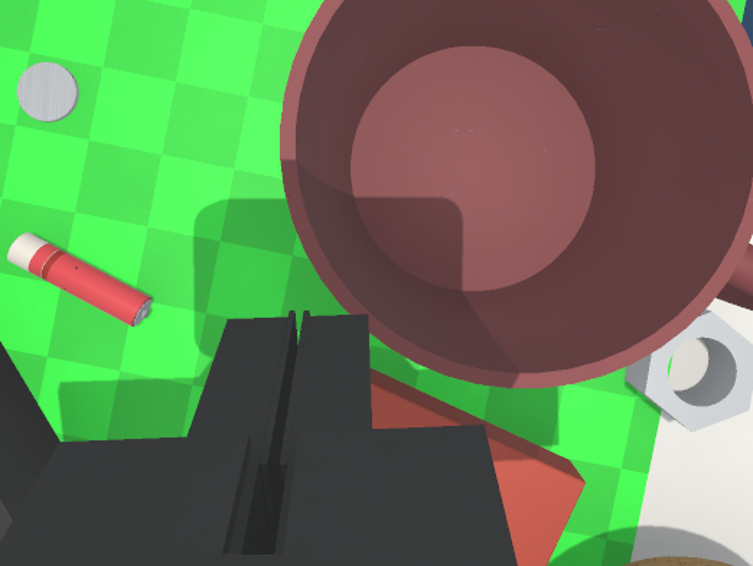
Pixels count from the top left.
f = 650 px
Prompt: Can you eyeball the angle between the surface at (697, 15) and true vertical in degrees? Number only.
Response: 1

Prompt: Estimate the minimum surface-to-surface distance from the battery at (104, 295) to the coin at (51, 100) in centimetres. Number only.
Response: 3.6

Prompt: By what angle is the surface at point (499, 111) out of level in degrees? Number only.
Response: 0

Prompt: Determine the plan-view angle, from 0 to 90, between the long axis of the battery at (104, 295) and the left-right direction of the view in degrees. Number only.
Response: 28

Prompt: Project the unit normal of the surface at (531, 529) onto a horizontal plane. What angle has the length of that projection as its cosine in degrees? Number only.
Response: 90

